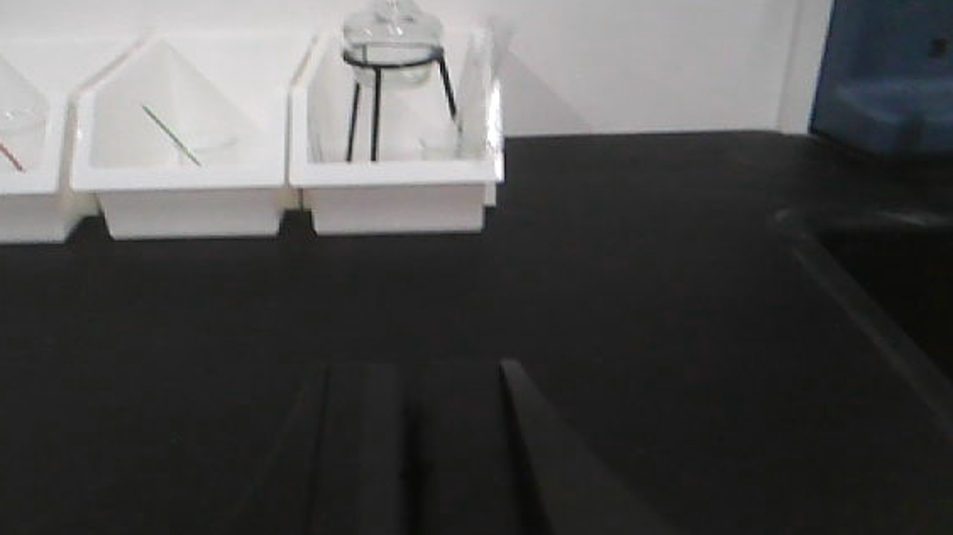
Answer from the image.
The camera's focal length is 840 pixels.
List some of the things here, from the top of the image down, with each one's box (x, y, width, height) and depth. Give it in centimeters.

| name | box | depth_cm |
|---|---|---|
| white plastic bin | [289, 29, 214, 205] | 59.7 |
| white plastic bin | [71, 34, 239, 205] | 80.0 |

